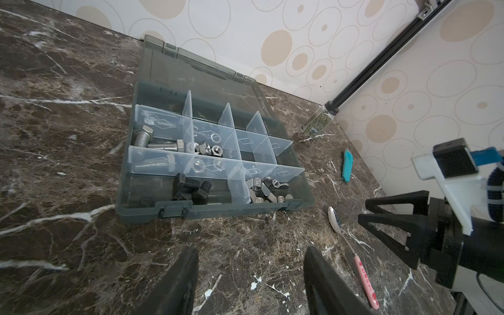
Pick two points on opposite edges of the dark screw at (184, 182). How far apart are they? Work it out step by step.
True span ≈ 3.5 cm
Endpoints: (174, 182), (199, 182)
Apparent span = 199 - 174 = 25 px
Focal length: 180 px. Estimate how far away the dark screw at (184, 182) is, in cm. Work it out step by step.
Depth = focal length * true span / apparent span = 180 * 3.5 / 25 = 25.2 cm
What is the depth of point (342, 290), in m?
0.067
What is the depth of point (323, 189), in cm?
44.8
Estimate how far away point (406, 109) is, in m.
0.644
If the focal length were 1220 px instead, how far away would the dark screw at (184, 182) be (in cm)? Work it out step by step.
Depth = focal length * true span / apparent span = 1220 * 3.5 / 25 = 170.8 cm
